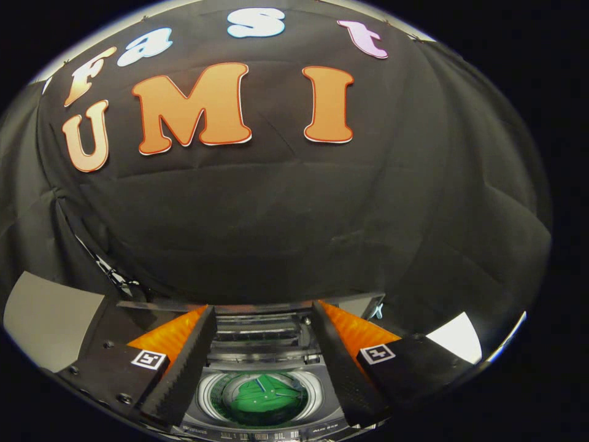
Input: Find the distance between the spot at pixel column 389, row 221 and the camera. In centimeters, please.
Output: 75.3
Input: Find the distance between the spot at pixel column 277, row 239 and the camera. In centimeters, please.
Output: 73.8
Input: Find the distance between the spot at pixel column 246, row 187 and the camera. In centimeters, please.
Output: 62.3
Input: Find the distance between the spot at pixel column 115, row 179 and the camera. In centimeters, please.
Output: 52.0
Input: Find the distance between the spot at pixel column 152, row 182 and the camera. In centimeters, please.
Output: 56.2
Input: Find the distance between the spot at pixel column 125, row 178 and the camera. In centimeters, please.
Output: 53.0
